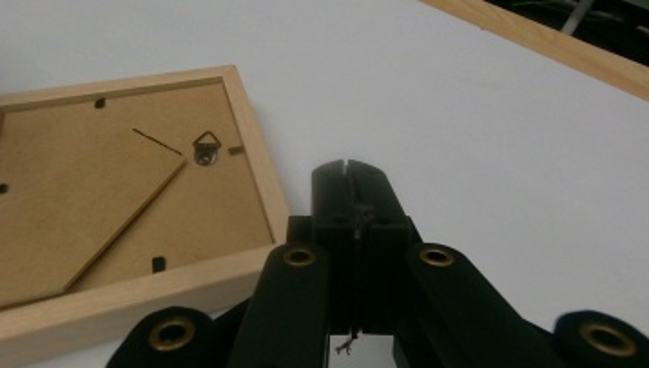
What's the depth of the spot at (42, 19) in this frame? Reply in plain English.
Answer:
26.7 centimetres from the camera.
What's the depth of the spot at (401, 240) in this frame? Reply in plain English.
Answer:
7.4 centimetres from the camera.
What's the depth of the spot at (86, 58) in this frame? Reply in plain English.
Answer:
24.5 centimetres from the camera.
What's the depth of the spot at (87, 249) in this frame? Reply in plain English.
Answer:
13.2 centimetres from the camera.
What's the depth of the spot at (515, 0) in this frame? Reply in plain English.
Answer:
170.4 centimetres from the camera.
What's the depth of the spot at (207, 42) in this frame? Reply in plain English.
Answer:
27.0 centimetres from the camera.
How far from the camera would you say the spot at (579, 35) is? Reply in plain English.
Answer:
Maybe 160.6 centimetres.
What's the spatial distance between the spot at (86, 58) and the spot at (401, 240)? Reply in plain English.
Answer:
Estimated: 25.7 centimetres.
